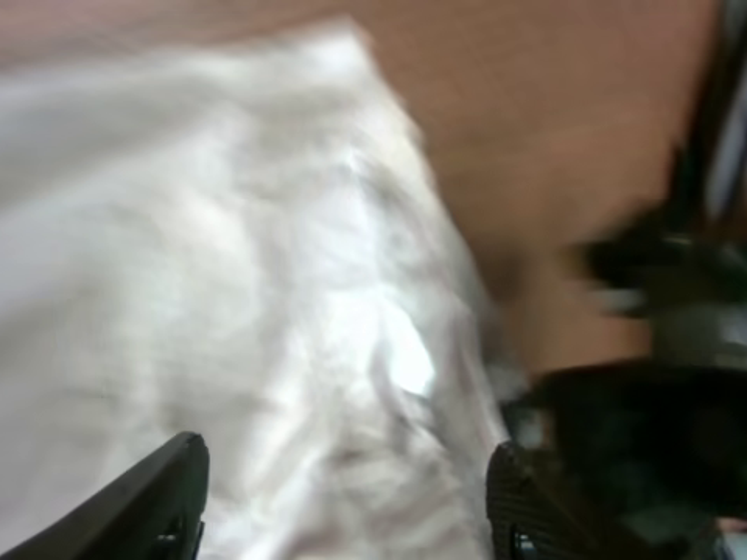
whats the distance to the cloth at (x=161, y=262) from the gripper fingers 158 millimetres away.
